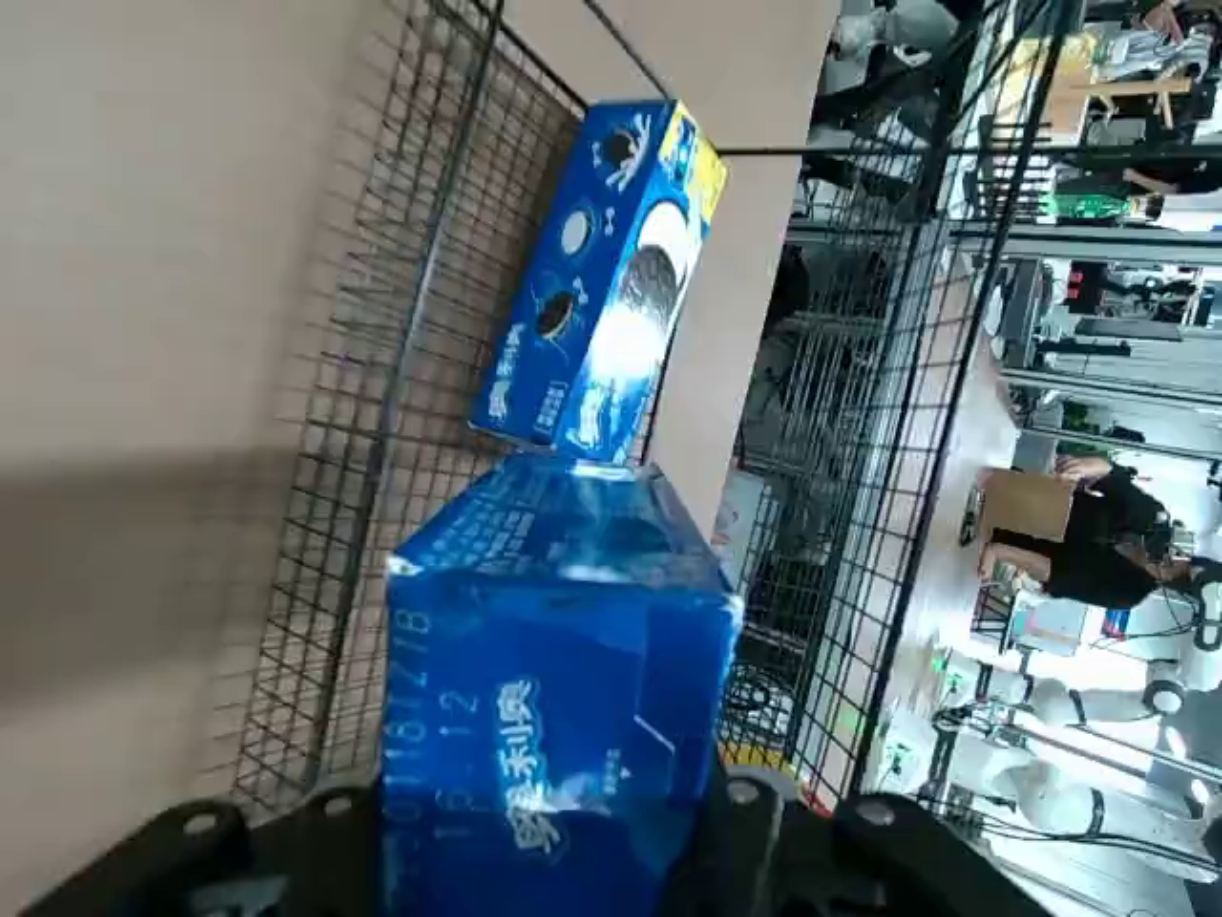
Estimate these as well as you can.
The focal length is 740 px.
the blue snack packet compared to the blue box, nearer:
The blue snack packet
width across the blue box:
7.8 centimetres
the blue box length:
16.8 centimetres
